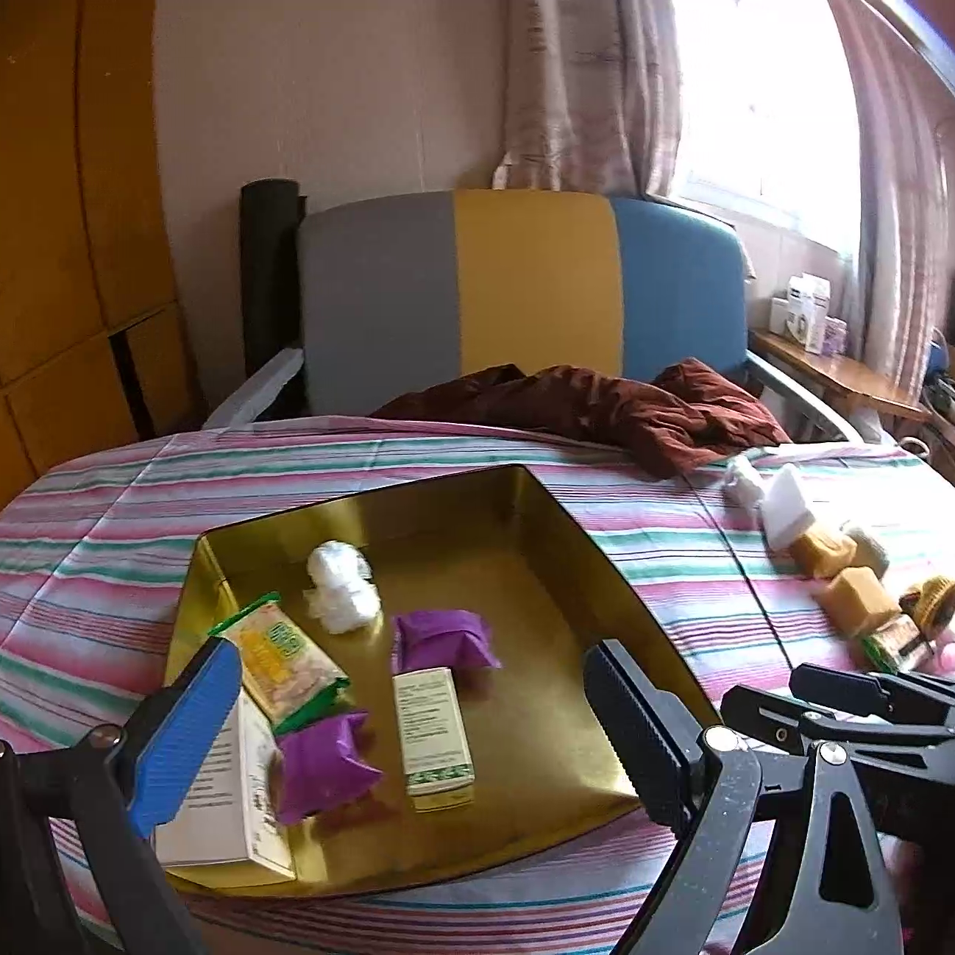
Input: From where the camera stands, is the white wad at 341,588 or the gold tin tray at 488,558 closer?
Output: the white wad
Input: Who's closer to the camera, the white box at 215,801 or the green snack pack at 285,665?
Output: the white box
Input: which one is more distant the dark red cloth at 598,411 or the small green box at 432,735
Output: the dark red cloth
